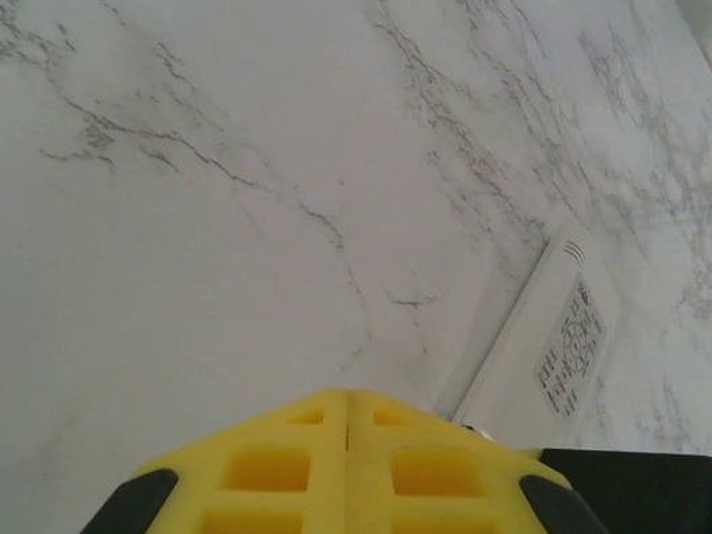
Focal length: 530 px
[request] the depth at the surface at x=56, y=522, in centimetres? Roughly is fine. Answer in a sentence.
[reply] Looking through the camera, the surface at x=56, y=522 is about 10 cm away.
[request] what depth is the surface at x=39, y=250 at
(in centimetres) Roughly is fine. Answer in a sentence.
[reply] The surface at x=39, y=250 appears at a camera distance of 10 cm.
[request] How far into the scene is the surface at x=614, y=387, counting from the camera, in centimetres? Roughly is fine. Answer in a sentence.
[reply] Along the camera's viewing axis, the surface at x=614, y=387 is 28 cm out.
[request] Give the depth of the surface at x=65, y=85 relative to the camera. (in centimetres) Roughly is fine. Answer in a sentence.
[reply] Relative to the camera, the surface at x=65, y=85 sits at a depth of 11 cm.
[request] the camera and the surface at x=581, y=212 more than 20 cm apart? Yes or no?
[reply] Yes.
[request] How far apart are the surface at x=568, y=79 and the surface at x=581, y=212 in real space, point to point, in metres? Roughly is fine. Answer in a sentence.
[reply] As the crow flies, the surface at x=568, y=79 to the surface at x=581, y=212 is 0.07 m.
